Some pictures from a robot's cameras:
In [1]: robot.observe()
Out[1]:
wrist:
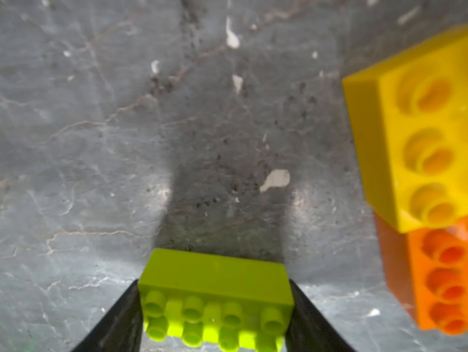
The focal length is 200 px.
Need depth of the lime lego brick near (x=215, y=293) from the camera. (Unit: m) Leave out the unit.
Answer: 0.079
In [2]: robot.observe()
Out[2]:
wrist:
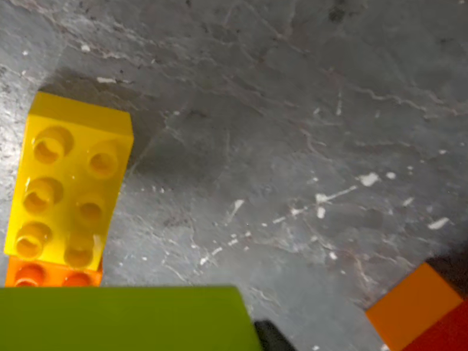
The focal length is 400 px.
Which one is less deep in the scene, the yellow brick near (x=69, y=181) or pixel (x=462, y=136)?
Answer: yellow brick near (x=69, y=181)
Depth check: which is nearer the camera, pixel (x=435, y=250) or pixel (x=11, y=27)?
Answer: pixel (x=11, y=27)
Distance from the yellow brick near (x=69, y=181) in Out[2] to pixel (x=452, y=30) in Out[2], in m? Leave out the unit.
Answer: 0.130
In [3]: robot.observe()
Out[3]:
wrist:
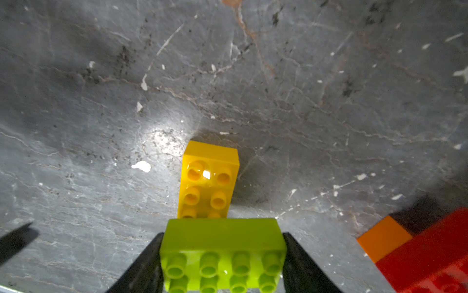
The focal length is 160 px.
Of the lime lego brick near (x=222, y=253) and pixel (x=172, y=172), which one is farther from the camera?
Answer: pixel (x=172, y=172)
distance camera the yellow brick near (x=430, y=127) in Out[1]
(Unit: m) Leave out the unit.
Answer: 0.057
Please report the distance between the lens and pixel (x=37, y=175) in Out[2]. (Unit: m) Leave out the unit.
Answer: 0.109
